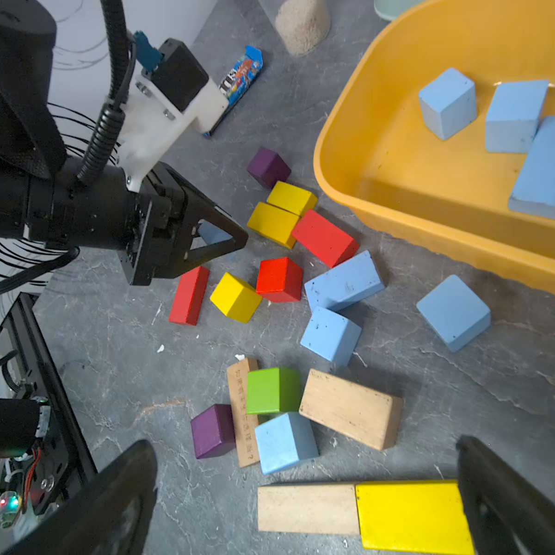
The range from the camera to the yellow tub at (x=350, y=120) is 249 mm.
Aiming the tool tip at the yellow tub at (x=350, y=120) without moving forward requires 34 mm to the right and 81 mm up.
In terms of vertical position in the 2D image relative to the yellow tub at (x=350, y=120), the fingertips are further down.
